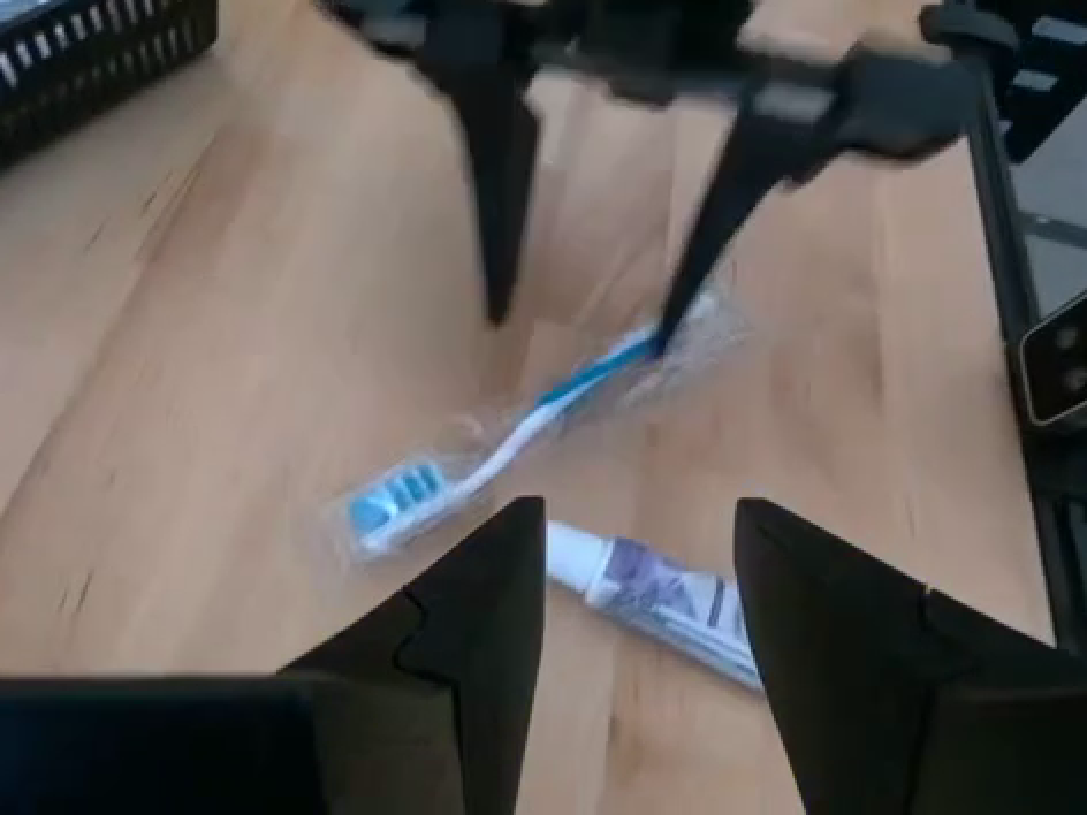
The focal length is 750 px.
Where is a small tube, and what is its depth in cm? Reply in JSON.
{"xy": [675, 604], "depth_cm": 21.4}
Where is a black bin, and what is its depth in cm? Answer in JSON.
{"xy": [61, 63], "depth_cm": 25.7}
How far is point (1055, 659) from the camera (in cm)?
6.0
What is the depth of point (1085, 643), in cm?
25.3
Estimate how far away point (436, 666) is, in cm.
6.1
